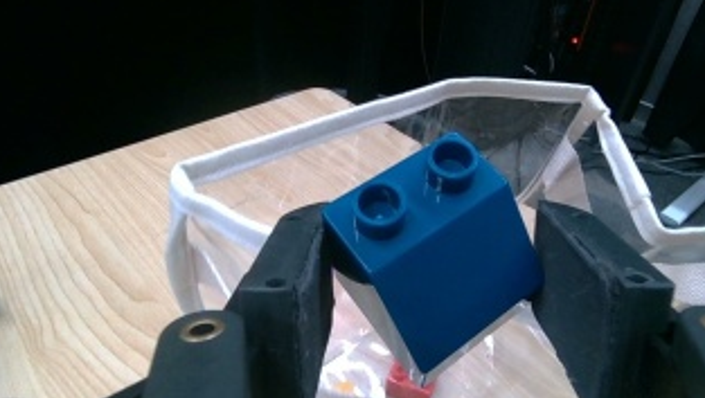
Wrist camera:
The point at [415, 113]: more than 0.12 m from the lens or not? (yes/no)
Yes
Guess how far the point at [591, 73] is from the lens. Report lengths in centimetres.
192.0 cm
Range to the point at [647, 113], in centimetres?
195.6 cm
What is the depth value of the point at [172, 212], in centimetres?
17.7 cm
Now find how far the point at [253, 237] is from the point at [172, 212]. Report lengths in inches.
1.5 in
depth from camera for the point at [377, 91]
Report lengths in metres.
1.740 m
